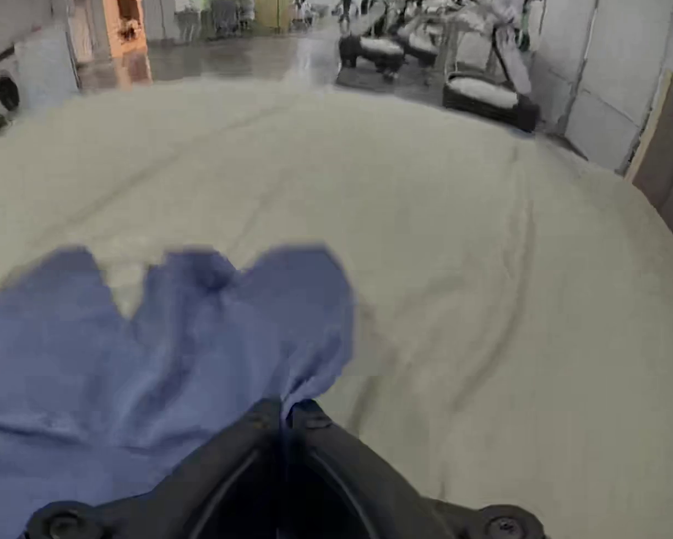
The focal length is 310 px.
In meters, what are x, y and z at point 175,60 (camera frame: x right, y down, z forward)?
(-2.244, -3.127, 3.510)

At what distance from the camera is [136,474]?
4.08 inches

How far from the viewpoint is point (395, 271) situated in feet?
0.890

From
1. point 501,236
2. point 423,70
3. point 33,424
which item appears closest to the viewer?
point 33,424

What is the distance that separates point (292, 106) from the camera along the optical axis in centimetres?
55.7

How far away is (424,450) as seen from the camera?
0.557 ft

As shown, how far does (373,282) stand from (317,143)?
270 mm

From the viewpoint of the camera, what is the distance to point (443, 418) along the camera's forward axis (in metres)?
0.186

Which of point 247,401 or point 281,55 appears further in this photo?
point 281,55

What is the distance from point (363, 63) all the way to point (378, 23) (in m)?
0.534

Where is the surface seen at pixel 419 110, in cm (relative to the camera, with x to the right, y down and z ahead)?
(19.8, -35.7, 64.4)

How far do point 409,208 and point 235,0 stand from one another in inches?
277.05

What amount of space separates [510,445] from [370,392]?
0.109 meters

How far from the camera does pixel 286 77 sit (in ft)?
8.538

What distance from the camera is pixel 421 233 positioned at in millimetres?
313

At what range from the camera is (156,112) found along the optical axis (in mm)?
518

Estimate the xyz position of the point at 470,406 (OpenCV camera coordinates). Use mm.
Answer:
(95, 93, 193)

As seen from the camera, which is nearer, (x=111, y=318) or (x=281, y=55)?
(x=111, y=318)

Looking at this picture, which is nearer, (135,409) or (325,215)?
(135,409)

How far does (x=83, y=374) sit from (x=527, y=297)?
0.356 m

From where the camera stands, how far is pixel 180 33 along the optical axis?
15.306 ft

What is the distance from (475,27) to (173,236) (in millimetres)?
3534

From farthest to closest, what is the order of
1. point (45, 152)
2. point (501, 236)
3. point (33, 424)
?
point (45, 152) > point (501, 236) > point (33, 424)
